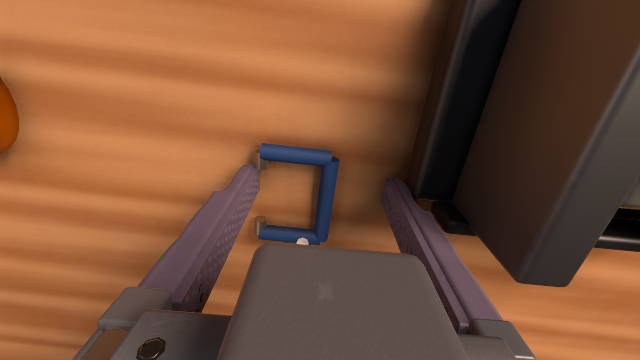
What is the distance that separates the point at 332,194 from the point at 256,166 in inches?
1.87

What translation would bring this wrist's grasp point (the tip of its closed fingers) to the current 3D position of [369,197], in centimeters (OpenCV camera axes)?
(3.0, 0.9, 0.4)

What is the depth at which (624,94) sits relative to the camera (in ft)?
0.225

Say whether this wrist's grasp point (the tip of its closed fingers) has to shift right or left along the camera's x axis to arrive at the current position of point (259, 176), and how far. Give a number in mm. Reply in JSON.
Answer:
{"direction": "left", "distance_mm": 37}

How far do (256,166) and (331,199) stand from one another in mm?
48

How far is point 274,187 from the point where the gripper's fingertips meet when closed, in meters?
0.030

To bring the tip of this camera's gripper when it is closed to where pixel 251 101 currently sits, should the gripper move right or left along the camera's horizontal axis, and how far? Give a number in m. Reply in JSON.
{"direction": "left", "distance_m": 0.039}

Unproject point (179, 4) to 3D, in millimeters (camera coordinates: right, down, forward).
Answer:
(-68, -85, 131)

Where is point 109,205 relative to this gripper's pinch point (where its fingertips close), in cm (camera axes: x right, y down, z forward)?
(-14.0, 1.5, 1.0)

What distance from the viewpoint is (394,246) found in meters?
0.188

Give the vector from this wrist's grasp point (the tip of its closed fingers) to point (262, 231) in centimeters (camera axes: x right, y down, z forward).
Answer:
(-3.8, 3.1, 0.6)

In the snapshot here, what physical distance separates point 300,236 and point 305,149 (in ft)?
0.191

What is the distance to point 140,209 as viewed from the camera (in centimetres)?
18.0

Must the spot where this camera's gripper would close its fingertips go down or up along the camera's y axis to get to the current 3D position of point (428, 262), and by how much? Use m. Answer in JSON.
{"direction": "down", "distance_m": 0.028}

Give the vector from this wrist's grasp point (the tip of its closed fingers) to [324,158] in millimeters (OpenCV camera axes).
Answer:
(1, -14, -17)

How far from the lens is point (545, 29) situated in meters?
0.094

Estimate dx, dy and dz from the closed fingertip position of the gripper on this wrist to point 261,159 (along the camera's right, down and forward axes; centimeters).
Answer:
(-3.4, -1.4, -1.5)

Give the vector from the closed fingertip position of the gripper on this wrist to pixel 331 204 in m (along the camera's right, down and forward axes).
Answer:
(0.006, 0.013, -0.003)

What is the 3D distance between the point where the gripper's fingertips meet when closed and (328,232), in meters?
0.034

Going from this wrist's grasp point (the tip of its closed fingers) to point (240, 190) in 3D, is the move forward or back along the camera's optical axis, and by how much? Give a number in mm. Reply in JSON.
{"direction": "back", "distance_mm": 36}
